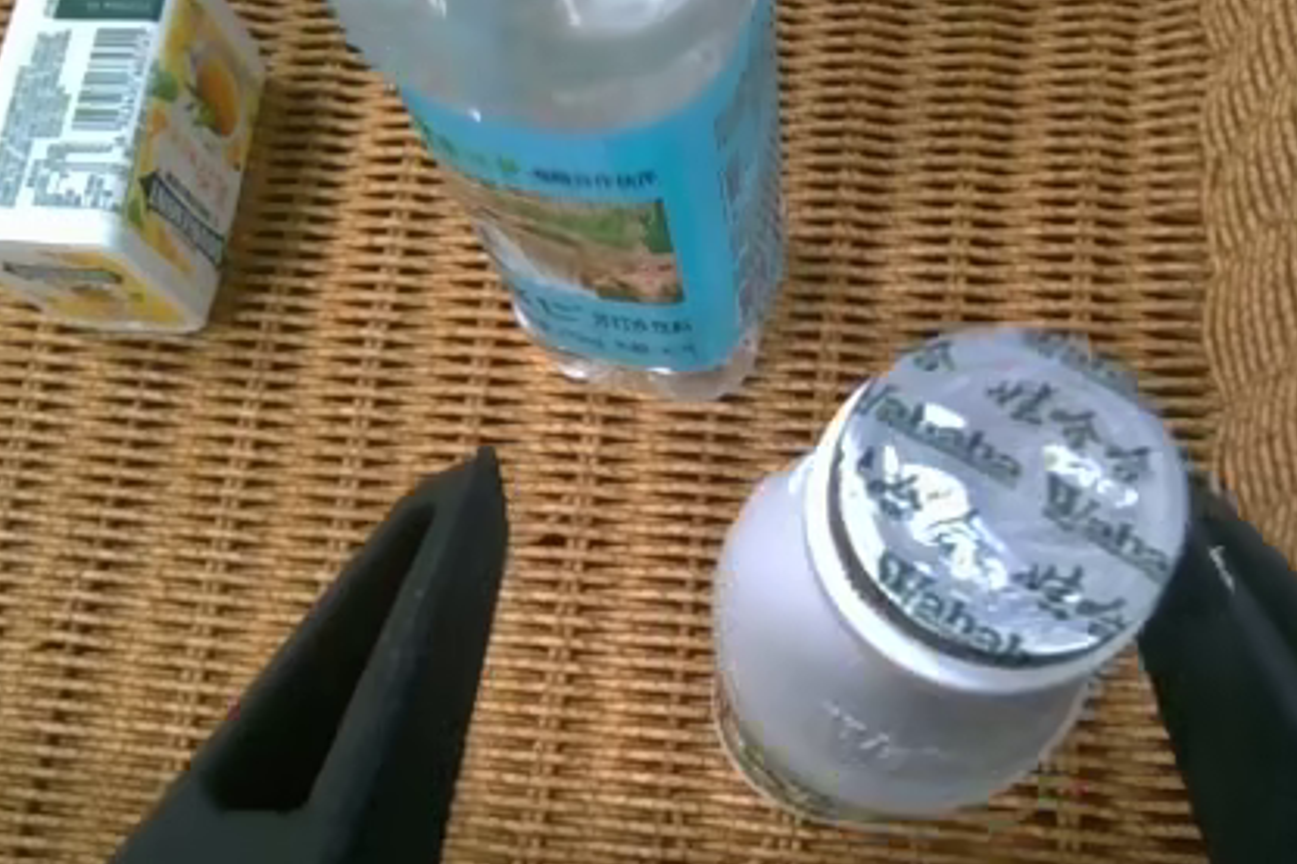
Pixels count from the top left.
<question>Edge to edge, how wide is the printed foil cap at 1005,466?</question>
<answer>Approximately 34 mm</answer>
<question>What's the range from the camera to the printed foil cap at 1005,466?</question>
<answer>Approximately 96 mm</answer>
